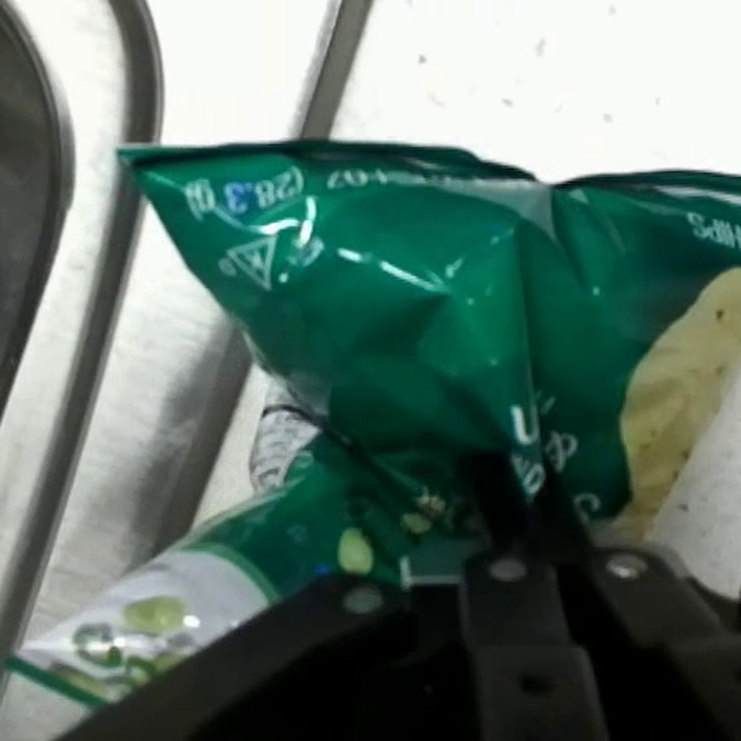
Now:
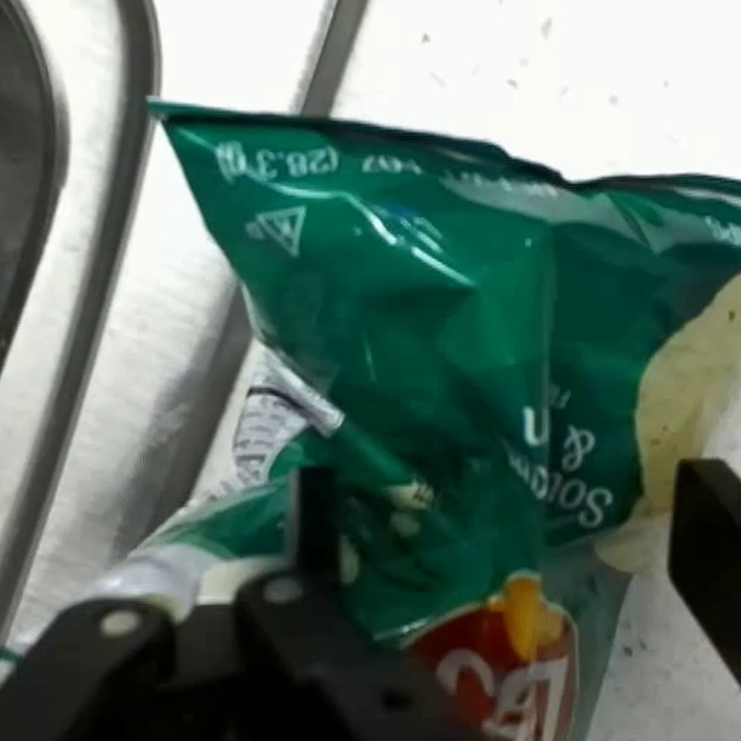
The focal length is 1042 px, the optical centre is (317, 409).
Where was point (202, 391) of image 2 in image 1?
[207, 408]
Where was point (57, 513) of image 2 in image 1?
[67, 527]
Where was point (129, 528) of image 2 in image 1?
[138, 541]
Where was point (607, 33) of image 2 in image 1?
[600, 52]
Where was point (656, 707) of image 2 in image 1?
hidden
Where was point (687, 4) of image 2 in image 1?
[678, 23]
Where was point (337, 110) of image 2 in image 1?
[337, 130]
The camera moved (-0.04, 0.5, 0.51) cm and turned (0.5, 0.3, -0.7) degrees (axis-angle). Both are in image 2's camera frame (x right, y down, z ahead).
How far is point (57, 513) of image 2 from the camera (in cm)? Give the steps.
Same point in image 1: (67, 527)
Lens distortion: small
With the camera's turn undone = (67, 527) rotated by (-0.5, -0.3, 0.7) degrees = (59, 533)
Parallax in y = 533 − 513 = 20 px
Pixels from centre = 533 − 409 = 124 px
Depth = (focal length × move down − pixels from centre × move ahead) ÷ parallax = (1042 × 0.5 − 124 × 0.51) ÷ 20 = (521 − 63.24) ÷ 20 = 457.76 ÷ 20 = 22.9 cm
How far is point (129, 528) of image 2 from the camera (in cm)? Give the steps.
Same point in image 1: (138, 541)
Lens distortion: small
With the camera's turn undone = (138, 541) rotated by (-0.5, -0.3, 0.7) degrees = (131, 548)
Parallax in y = 548 − 528 = 20 px
Pixels from centre = 548 − 409 = 139 px
Depth = (focal length × move down − pixels from centre × move ahead) ÷ parallax = (1042 × 0.5 − 139 × 0.51) ÷ 20 = (521 − 70.89) ÷ 20 = 450.11 ÷ 20 = 22.5 cm
